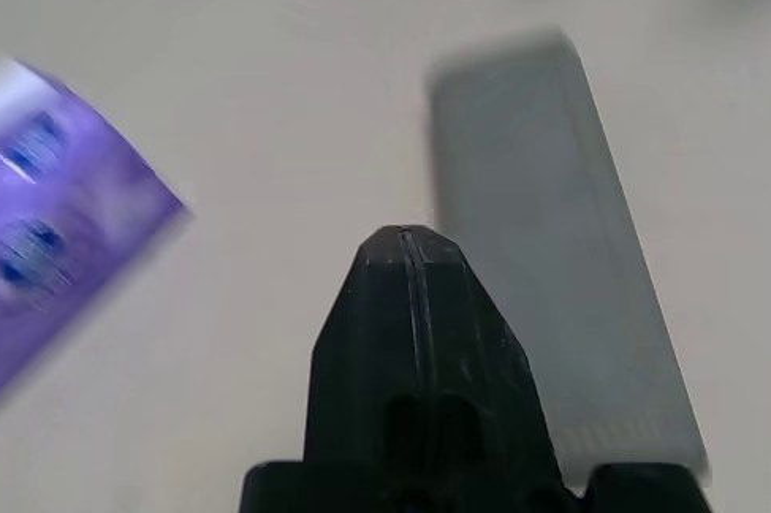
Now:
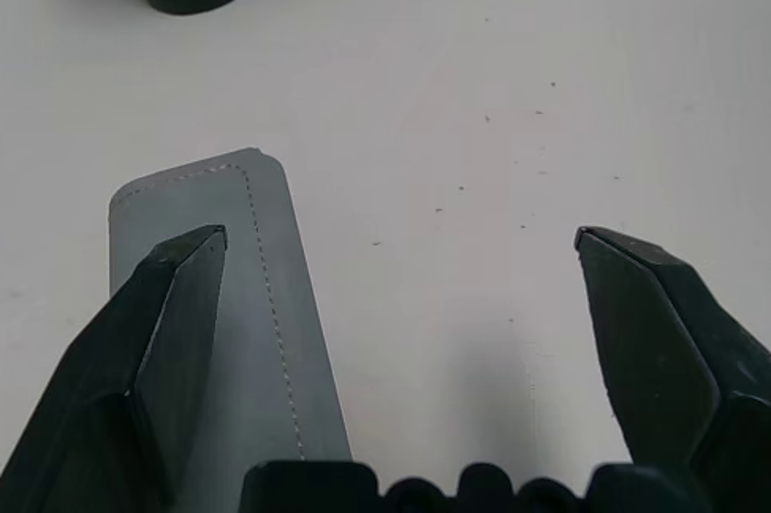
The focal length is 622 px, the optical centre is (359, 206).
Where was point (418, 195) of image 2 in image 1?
[710, 84]
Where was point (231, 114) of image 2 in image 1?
[520, 20]
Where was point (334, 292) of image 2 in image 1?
[627, 162]
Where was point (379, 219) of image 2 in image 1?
[669, 104]
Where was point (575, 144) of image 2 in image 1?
out of view
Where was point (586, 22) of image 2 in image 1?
out of view
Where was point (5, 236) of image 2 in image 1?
[330, 117]
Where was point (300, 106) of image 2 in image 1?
[586, 12]
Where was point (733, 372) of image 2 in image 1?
on the gripper
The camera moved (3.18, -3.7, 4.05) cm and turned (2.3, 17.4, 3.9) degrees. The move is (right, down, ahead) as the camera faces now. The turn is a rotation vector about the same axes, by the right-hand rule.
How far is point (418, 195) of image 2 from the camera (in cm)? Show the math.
Same point in image 1: (710, 84)
Lens distortion: small
Corrected for the turn = (710, 84) rotated by (-2.3, -17.4, -3.9) degrees = (483, 107)
Parallax in y = 107 - 195 = -88 px
Pixels from centre = 107 - 206 = -99 px
Depth = (focal length · move down - pixels from centre · move ahead) / parallax = (622 · (-3.7) - (-99) · 4.05) / (-88) = (-2301.4 - (-400.95)) / (-88) = -1900.45 / (-88) = 21.6 cm
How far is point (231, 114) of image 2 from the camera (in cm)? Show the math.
Same point in image 1: (520, 20)
Lens distortion: small
Corrected for the turn = (520, 20) rotated by (-2.3, -17.4, -3.9) degrees = (315, 48)
Parallax in x = 315 - 231 = 84 px
Pixels from centre = 315 - 359 = -44 px
Depth = (focal length · move right - pixels from centre · move ahead) / parallax = (622 · 3.18 - (-44) · 4.05) / 84 = (1977.96 - (-178.2)) / 84 = 2156.16 / 84 = 25.7 cm
